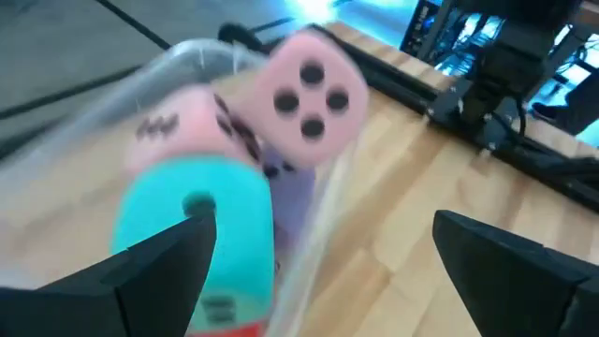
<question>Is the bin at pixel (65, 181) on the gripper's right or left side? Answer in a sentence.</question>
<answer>With respect to the fingers, the bin at pixel (65, 181) is located on the left.</answer>
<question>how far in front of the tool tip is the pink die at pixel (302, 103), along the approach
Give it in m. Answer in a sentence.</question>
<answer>For the fingertips to be even with the pink die at pixel (302, 103), the arm must advance 0.116 m.</answer>
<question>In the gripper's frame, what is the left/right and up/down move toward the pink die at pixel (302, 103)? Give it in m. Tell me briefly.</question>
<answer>Go 0.010 m to the left and 0.028 m up.</answer>
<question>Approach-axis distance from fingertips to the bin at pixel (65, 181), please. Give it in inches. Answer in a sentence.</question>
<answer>Counting only the direction the gripper points, the bin at pixel (65, 181) is ahead of the jaw tips by 8.8 in.</answer>
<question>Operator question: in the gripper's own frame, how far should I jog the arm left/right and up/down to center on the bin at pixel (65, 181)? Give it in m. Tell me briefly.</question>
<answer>Go 0.282 m to the left and 0.073 m down.</answer>
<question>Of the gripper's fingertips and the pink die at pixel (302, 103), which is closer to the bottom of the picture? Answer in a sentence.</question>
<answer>The gripper's fingertips are nearer the bottom of the picture than the pink die at pixel (302, 103).</answer>
